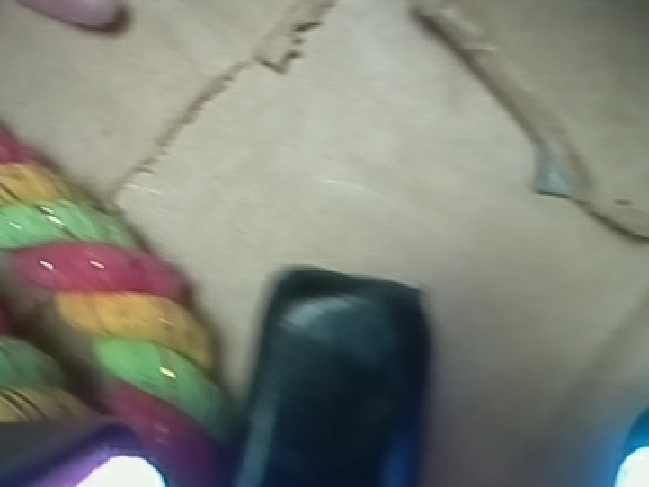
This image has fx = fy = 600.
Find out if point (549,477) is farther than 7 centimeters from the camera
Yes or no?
yes
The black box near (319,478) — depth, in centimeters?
It's about 7.8 centimeters away.
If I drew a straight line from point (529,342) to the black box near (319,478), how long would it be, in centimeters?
It's about 5.6 centimeters.
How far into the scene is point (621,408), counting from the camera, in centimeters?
I'd say 11.1 centimeters.
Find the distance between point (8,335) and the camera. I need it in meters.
That's 0.093 meters.
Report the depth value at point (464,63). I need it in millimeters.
Close to 116 millimeters.
